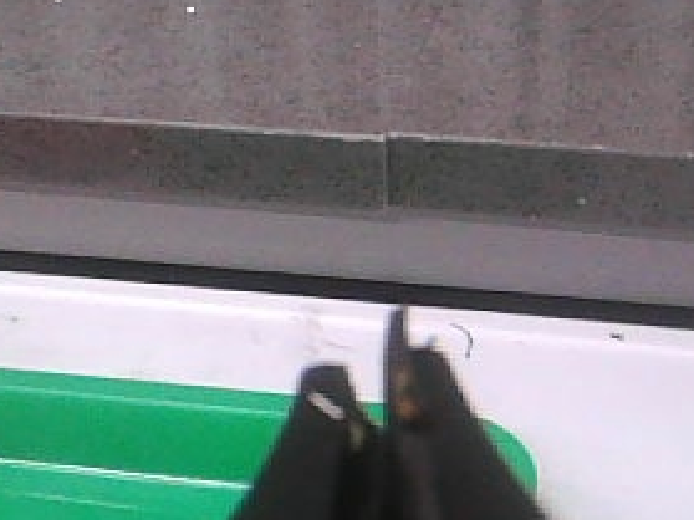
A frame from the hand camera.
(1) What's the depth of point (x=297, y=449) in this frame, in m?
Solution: 0.096
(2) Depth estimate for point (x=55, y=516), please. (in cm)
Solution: 49.5
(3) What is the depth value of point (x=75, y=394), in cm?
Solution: 51.1
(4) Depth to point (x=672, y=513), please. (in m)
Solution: 0.488
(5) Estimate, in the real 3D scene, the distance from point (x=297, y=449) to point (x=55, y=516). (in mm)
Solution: 421
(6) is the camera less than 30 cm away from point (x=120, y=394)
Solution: no
